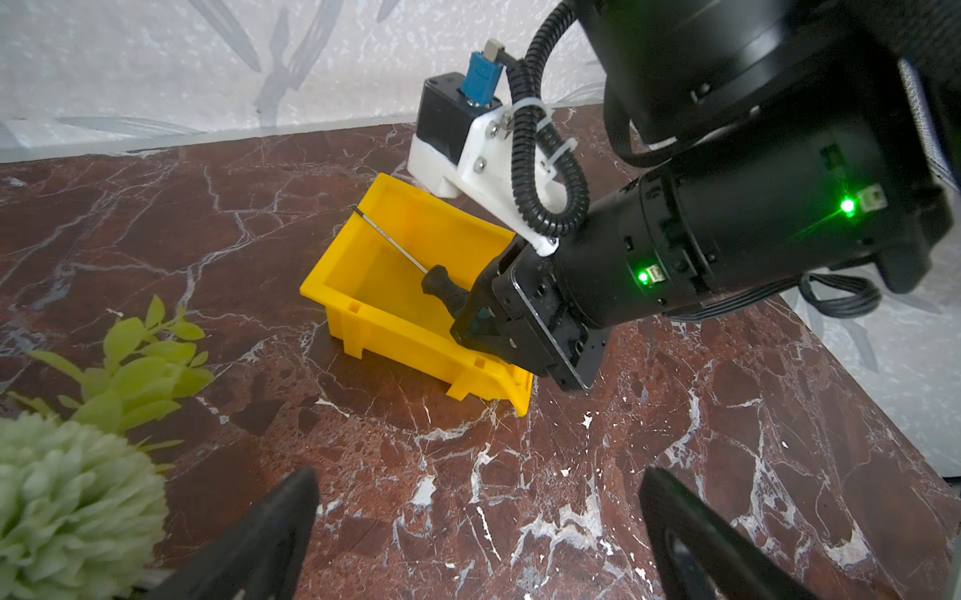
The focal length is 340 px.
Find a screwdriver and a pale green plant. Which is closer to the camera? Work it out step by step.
Screwdriver: pixel (438, 286), depth ≈ 24.4 cm
Pale green plant: pixel (151, 371), depth ≈ 13.9 cm
Depths: 13.9 < 24.4
Closer: pale green plant
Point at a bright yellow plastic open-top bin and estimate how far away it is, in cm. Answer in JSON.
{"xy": [385, 317], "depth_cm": 21.9}
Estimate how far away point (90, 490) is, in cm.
9.4
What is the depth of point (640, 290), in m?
0.14
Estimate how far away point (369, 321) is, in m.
0.22
